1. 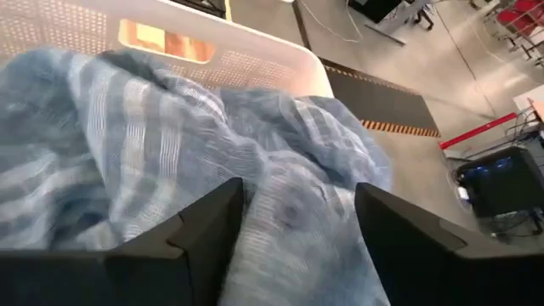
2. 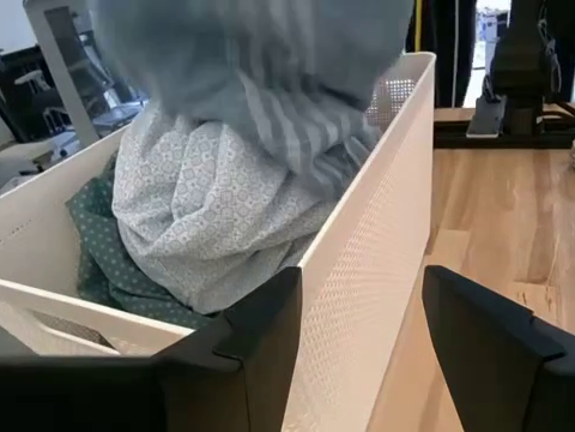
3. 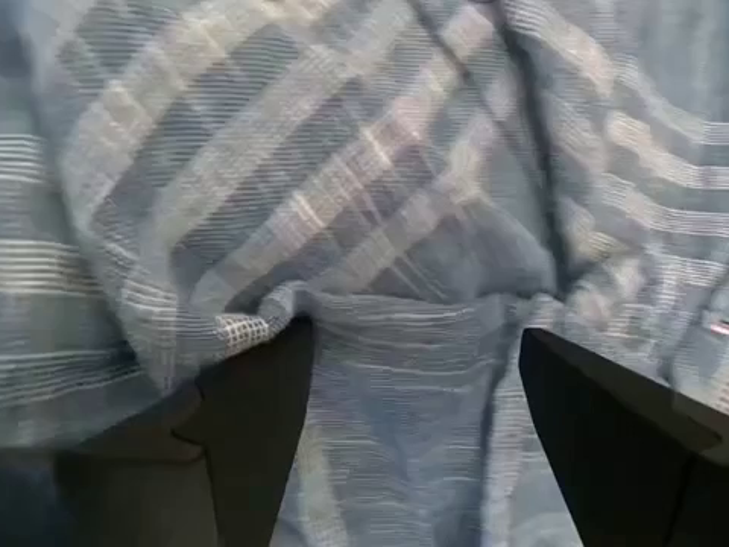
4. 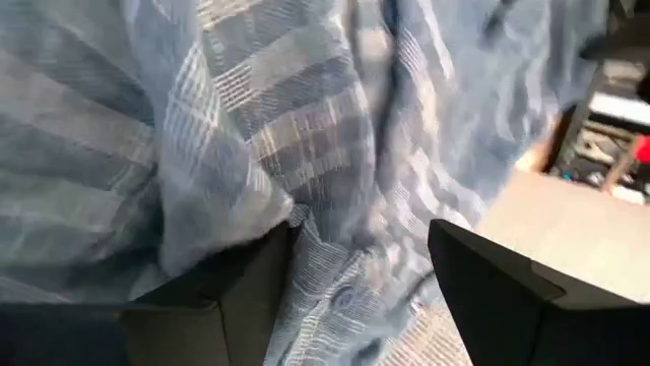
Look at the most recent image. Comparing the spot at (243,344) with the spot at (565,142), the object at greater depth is the spot at (565,142).
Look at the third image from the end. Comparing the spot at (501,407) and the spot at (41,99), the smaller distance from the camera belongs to the spot at (501,407).
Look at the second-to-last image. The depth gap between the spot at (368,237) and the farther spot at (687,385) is 7.1 cm.
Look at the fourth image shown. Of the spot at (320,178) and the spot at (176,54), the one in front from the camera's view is the spot at (176,54).
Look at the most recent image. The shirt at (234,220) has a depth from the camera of 7.5 cm.
